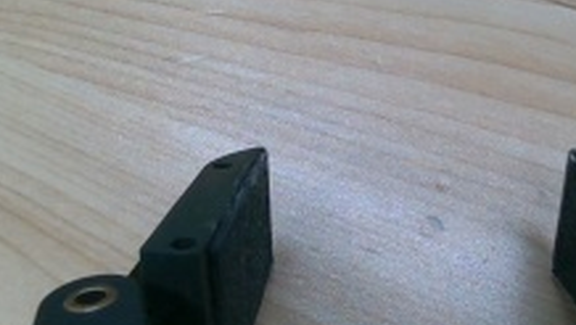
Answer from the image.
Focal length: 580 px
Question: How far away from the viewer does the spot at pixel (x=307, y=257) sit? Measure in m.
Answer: 0.108 m

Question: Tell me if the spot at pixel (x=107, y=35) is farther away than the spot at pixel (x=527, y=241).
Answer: yes

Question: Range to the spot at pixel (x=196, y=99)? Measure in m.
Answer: 0.130 m

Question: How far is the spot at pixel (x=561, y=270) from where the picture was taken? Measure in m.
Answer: 0.098 m

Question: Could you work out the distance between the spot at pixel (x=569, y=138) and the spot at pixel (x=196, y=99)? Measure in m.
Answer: 0.080 m

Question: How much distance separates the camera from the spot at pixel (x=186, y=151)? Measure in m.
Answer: 0.123 m

